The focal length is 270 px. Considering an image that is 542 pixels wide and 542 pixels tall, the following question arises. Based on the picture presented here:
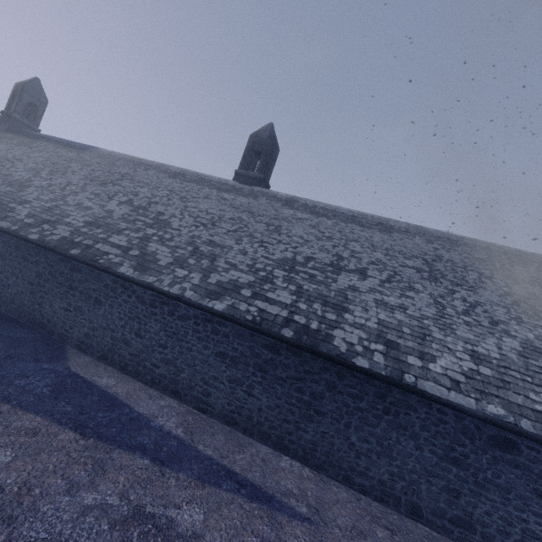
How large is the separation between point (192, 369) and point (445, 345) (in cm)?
722

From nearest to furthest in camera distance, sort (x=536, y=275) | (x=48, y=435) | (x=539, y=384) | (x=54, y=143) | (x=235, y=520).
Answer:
(x=235, y=520) → (x=48, y=435) → (x=539, y=384) → (x=536, y=275) → (x=54, y=143)

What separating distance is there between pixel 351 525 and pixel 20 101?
29.9m

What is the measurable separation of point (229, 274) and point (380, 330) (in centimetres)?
504

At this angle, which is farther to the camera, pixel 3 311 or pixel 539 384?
pixel 3 311

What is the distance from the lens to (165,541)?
4.03 metres

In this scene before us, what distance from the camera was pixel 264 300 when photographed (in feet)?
27.4

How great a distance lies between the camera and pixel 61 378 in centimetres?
717

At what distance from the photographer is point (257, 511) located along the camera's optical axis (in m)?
5.09

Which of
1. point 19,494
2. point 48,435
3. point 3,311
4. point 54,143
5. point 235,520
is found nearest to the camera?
point 19,494

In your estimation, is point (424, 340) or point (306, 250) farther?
point (306, 250)

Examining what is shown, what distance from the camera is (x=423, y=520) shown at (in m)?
6.25

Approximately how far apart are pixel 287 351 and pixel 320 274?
3279mm

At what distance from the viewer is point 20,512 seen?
3.77 meters

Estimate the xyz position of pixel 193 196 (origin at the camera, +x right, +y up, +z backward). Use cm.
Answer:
(-401, 384, -1403)

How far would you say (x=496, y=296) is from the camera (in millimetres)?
9375

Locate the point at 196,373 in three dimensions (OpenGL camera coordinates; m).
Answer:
(-2.17, -2.99, -7.95)

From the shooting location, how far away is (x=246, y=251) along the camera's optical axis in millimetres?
10430

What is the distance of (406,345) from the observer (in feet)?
24.4

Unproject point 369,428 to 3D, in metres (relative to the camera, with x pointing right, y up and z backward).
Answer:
(2.45, -3.91, -6.74)

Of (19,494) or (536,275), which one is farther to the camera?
(536,275)

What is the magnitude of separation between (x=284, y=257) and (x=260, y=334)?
3645 millimetres

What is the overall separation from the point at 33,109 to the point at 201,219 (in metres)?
20.0
